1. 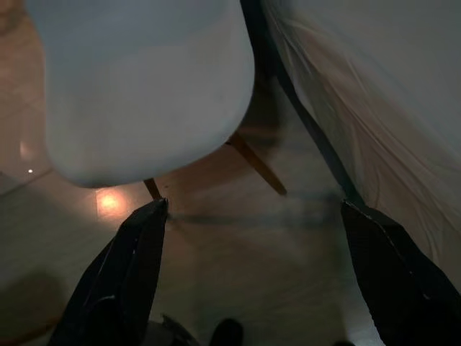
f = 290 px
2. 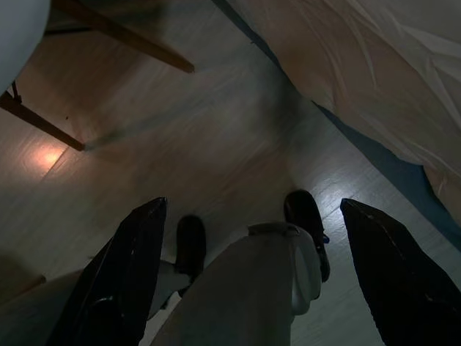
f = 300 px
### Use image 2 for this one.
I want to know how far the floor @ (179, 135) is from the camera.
68.3 centimeters

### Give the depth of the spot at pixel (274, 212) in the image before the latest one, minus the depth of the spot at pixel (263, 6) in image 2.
47.0 centimeters

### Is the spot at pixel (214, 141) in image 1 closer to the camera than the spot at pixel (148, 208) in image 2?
no

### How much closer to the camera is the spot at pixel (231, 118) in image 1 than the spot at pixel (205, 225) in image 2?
24.3 centimeters

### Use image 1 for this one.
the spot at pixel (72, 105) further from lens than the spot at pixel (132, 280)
yes

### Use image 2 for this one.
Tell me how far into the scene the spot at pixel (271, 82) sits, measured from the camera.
62.5 centimeters

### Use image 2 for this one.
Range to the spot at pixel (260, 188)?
64.6 centimeters

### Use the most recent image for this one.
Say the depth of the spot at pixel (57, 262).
80.4 centimeters

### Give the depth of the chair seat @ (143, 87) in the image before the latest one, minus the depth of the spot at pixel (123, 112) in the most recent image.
-16.9 centimeters

